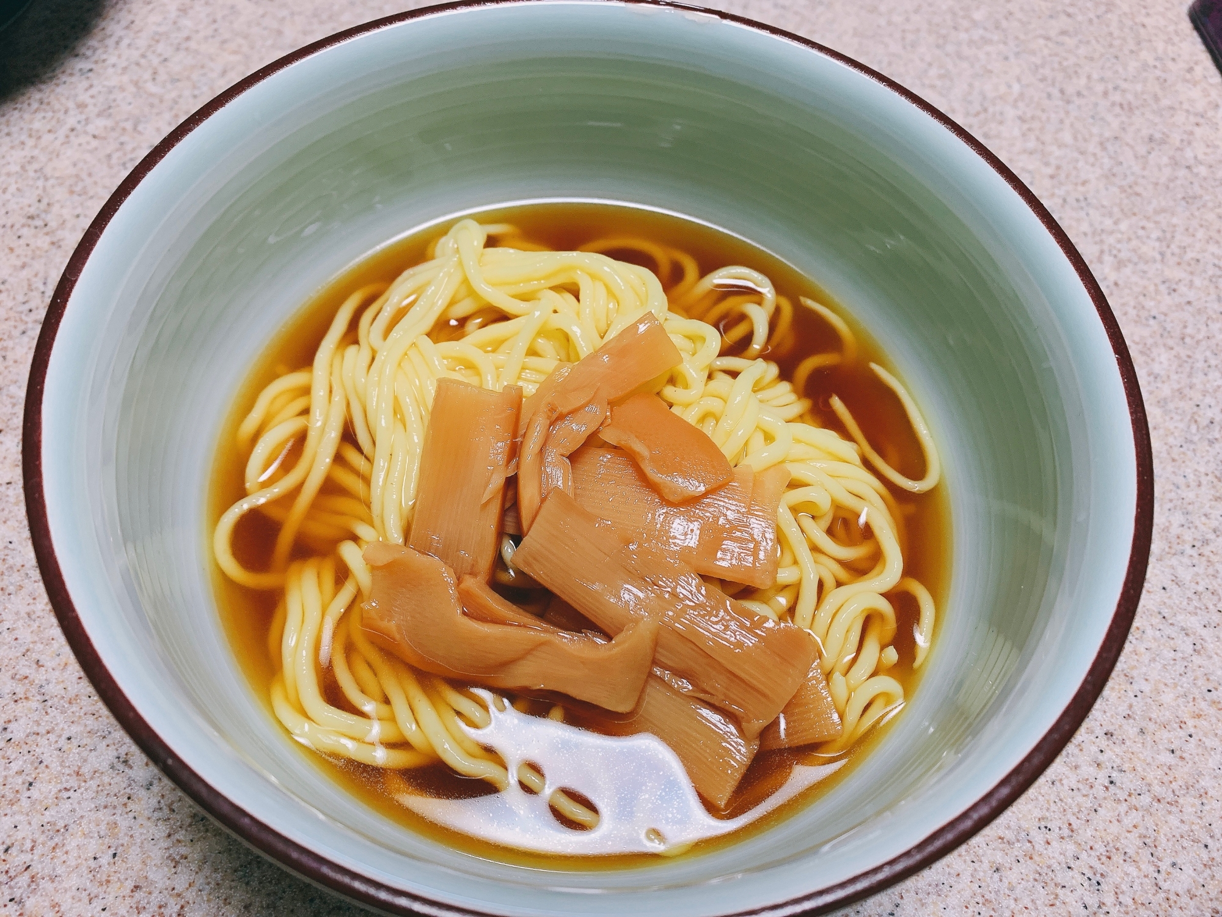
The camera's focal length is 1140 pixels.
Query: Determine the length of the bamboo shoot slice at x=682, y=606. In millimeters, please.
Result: ~53 mm
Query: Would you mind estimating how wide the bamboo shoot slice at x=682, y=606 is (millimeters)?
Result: ~17 mm
